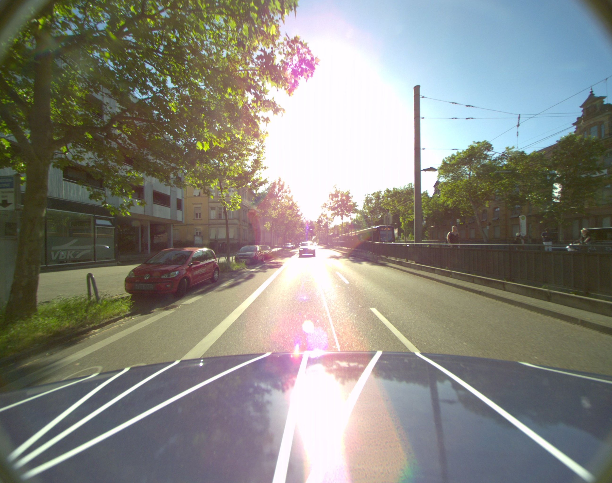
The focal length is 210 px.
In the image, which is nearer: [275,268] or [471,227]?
[275,268]

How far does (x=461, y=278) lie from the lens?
6931 mm

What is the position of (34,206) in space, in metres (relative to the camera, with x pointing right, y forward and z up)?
(-4.74, 3.74, 0.66)

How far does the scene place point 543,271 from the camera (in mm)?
4656

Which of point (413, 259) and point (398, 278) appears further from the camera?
point (413, 259)

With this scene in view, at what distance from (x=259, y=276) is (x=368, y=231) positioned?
23718mm

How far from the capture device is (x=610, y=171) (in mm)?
26404

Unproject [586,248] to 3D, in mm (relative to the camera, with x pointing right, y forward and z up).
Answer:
(17466, 13450, -302)

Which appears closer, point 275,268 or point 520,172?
point 275,268

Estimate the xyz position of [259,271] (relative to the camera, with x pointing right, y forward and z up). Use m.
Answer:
(-2.95, 13.33, -1.70)

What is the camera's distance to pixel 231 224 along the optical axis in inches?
1570

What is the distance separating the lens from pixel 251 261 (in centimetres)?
1605

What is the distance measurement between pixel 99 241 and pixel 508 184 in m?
45.1

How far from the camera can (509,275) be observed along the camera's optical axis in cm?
540

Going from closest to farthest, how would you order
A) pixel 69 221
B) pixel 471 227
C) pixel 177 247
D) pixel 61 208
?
1. pixel 61 208
2. pixel 69 221
3. pixel 177 247
4. pixel 471 227

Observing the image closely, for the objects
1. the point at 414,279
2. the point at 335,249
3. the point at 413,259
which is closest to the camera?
the point at 414,279

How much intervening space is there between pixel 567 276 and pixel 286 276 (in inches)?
362

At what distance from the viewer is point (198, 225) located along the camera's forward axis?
1565 inches

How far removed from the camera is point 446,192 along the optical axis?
36136 mm

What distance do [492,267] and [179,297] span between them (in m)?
8.99

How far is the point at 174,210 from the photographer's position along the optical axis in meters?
25.6

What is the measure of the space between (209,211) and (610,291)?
143 feet

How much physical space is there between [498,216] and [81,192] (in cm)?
6195
